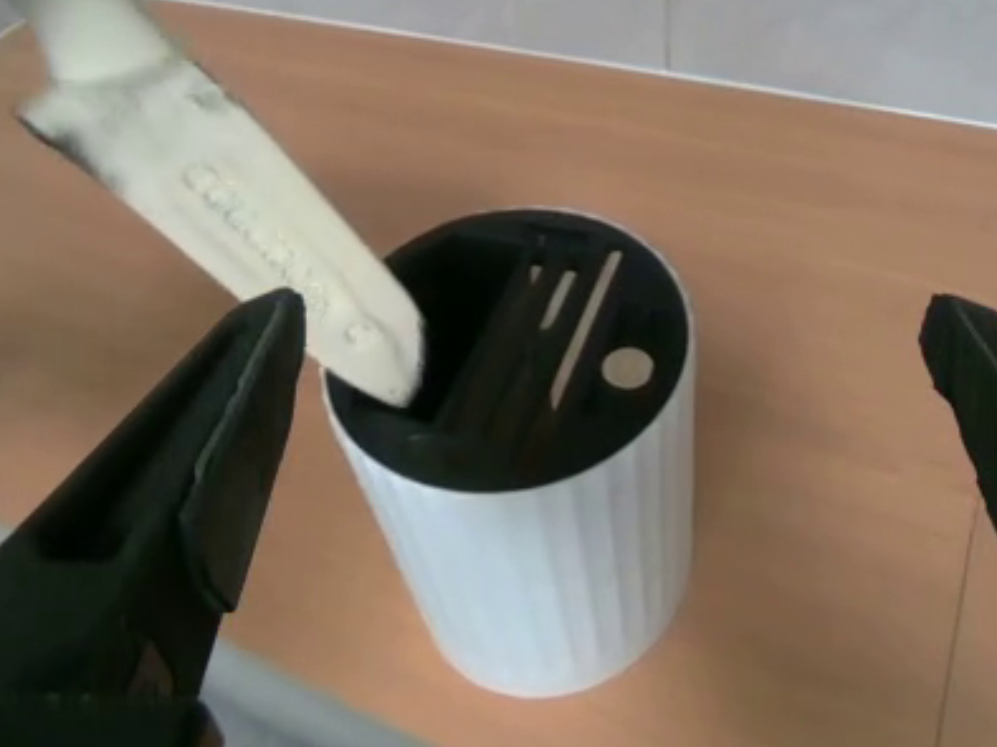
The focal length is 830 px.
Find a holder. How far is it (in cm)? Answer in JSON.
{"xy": [522, 502], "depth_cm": 29.6}
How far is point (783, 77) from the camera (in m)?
0.704
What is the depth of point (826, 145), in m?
0.687
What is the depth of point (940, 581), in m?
0.444
